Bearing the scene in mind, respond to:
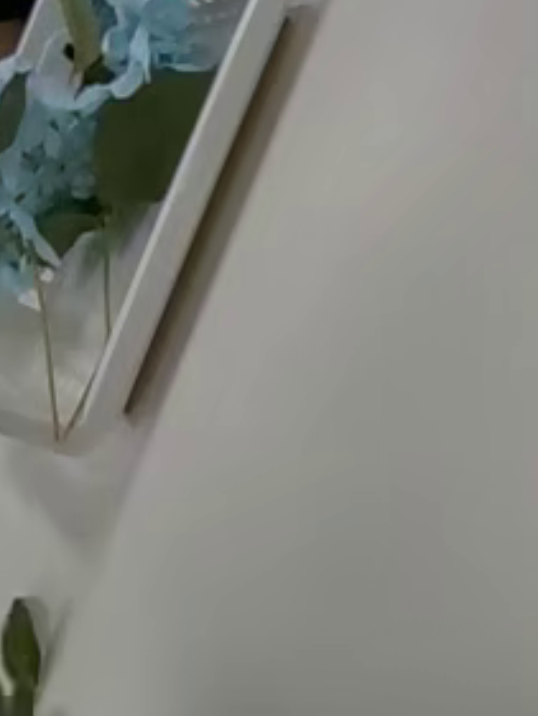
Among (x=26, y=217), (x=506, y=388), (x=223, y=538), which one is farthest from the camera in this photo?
(x=26, y=217)

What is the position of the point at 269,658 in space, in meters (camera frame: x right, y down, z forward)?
(0.000, 0.140, 0.455)

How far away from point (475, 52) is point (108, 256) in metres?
0.389

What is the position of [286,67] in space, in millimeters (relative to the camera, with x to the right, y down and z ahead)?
(12, -189, 679)

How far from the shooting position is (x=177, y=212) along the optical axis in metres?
0.650

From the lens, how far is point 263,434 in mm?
532

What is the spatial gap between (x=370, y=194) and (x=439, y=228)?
7.1 cm

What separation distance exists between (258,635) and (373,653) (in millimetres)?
86

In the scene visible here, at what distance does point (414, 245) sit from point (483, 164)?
0.161ft

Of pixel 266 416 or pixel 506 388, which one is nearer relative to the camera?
pixel 506 388

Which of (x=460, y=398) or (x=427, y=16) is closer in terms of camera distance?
(x=460, y=398)

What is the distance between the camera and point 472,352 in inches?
16.25

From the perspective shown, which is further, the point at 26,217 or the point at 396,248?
the point at 26,217

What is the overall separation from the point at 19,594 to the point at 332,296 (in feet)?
1.248

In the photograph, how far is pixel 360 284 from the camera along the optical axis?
0.505 metres

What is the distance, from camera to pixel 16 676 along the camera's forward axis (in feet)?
2.173

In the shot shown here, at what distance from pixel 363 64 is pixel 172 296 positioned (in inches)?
8.25

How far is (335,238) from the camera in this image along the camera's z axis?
542 mm

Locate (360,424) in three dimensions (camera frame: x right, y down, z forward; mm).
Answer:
(43, 31, 461)

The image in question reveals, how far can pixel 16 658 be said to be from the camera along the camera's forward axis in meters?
0.669

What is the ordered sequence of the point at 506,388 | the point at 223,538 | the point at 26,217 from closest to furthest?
the point at 506,388 → the point at 223,538 → the point at 26,217

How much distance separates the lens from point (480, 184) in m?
0.450

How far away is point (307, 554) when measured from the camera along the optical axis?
1.506 ft
